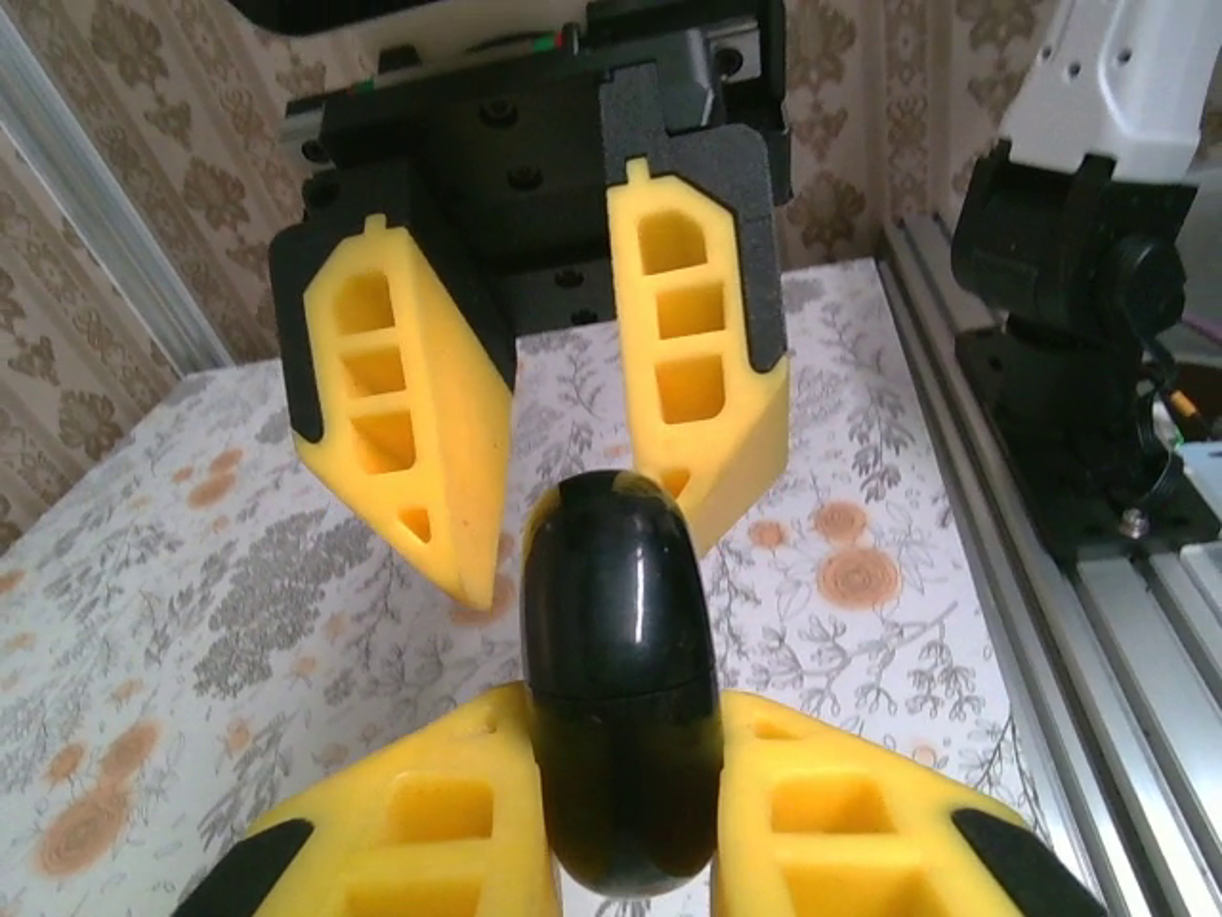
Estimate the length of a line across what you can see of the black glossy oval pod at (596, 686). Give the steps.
Physical span ≈ 1.8 cm
Edges: (531, 695), (714, 671)
Apparent span = √((714 − 531)² + (695 − 671)²) = 185 px
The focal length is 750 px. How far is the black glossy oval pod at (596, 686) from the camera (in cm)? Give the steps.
Depth = focal length × physical span / apparent span = 750 × 1.8 / 185 = 7.3 cm
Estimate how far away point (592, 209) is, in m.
0.15
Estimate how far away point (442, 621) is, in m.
0.41
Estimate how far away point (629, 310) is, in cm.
11.6
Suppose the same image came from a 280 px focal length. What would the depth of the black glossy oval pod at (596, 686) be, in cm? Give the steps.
Depth = focal length × physical span / apparent span = 280 × 1.8 / 185 = 2.7 cm
